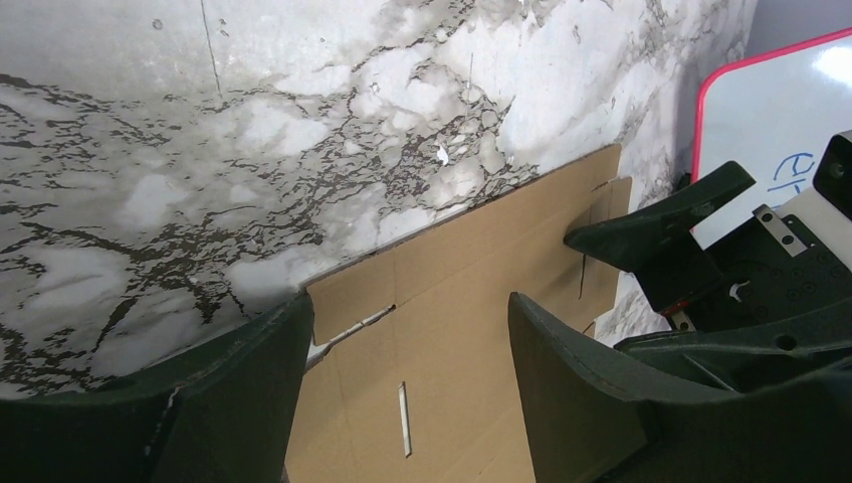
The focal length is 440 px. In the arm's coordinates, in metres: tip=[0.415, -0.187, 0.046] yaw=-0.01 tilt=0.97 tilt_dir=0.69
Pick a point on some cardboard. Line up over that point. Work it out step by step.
Cardboard: at (448, 276)
Spot straight below the gripper: (355, 280)
Error right in the picture ≈ 0.056 m
Error up in the picture ≈ -0.014 m
Picture right, in the arm's axes = (cos(yaw), sin(yaw)) = (cos(-0.01), sin(-0.01)) = (1.000, -0.010)
Picture up, in the arm's axes = (-sin(yaw), cos(yaw)) = (0.010, 1.000)
Move = error right · picture right + error up · picture up = 0.056 · (1.000, -0.010) + (-0.014) · (0.010, 1.000) = (0.056, -0.015) m
New position = tip + move = (0.415, -0.187) + (0.056, -0.015) = (0.471, -0.202) m
Distance to move = √(0.056² + (-0.015)²) = 0.058 m
Lined up to begin with (within 0.02 m)? 0.058 ≥ 0.02, so no
